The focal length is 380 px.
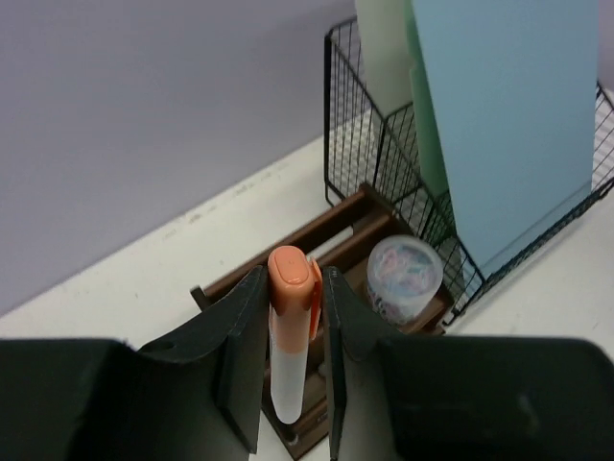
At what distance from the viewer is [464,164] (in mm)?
316

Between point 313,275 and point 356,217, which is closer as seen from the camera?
point 313,275

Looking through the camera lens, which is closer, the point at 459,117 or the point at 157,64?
the point at 459,117

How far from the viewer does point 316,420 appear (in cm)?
32.0

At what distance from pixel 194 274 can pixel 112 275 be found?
0.334 ft

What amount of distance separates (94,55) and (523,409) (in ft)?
1.282

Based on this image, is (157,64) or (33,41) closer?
(33,41)

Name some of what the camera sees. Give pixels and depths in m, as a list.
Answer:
- orange-capped highlighter (291,331): 0.146 m
- organizer (355,206): 0.346 m

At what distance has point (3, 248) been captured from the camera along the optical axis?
381 mm

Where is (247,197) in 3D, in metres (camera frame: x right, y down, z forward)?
(-0.086, -0.052, 0.514)

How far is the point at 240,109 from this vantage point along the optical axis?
45.2cm

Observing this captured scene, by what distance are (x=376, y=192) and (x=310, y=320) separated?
0.714 feet

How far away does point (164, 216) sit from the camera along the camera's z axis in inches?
19.12

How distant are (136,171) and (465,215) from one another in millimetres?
349

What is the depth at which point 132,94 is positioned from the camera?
1.184 ft

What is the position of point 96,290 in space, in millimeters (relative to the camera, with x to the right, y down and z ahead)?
(-255, 65, 445)

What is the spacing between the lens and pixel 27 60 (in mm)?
292

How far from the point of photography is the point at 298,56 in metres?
0.453
